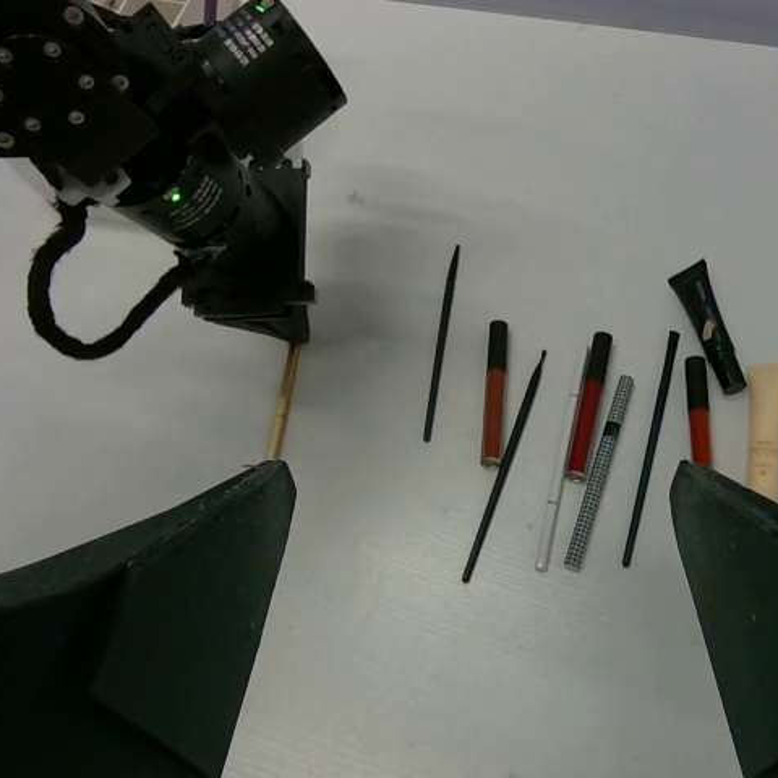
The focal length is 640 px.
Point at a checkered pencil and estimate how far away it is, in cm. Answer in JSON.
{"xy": [600, 478], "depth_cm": 38.3}
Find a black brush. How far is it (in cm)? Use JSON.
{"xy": [506, 467], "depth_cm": 39.8}
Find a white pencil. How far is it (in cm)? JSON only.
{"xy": [559, 474], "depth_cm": 39.2}
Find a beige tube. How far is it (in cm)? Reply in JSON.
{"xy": [769, 425], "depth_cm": 38.2}
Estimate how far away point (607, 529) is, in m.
0.375
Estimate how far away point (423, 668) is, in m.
0.350
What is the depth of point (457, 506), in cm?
39.1
